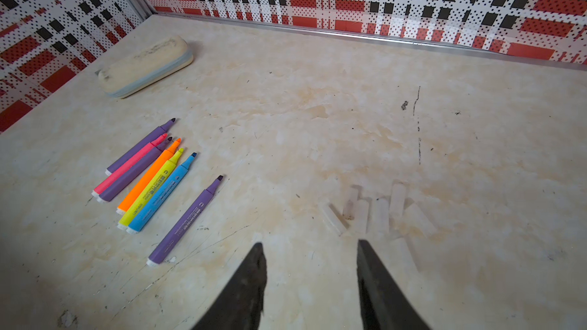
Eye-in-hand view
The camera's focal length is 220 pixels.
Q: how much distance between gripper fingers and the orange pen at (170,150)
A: 34.4 centimetres
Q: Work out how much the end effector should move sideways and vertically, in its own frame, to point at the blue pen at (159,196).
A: 21.7 centimetres left, 12.4 centimetres down
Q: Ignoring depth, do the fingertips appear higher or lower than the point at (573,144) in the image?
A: lower
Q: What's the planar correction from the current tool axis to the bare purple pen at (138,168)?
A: 27.4 centimetres left, 10.9 centimetres down
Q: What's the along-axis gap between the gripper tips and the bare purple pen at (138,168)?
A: 21.7 centimetres
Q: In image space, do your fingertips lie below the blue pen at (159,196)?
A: yes
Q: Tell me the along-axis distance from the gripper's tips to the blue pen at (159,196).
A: 17.3 centimetres
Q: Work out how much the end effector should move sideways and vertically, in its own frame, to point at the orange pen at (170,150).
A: 23.1 centimetres left, 9.2 centimetres down
